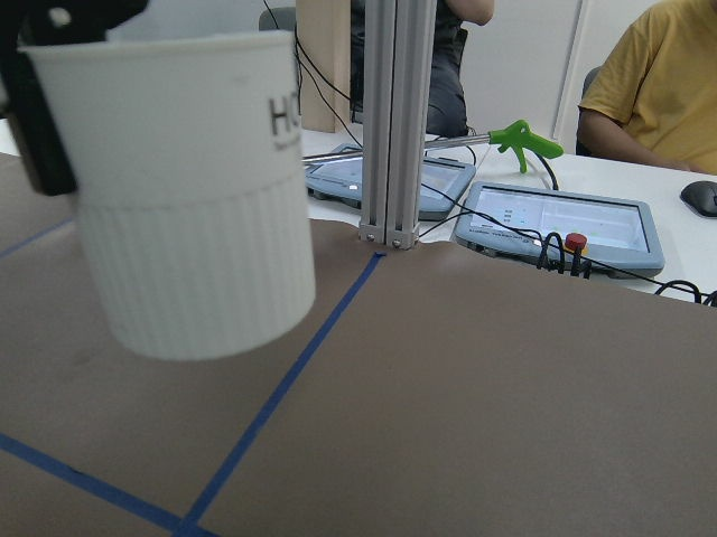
Tell me the distance between the camera and the spot at pixel x=630, y=39. Answer in inches. Answer: It's 51.4 inches away.
please estimate depth for the spot at pixel x=50, y=310
Answer in inches. Answer: Estimated at 19.9 inches.
How far is the spot at pixel x=550, y=64 from me, looking through this camera, in inches? Answer: Estimated at 85.4 inches.
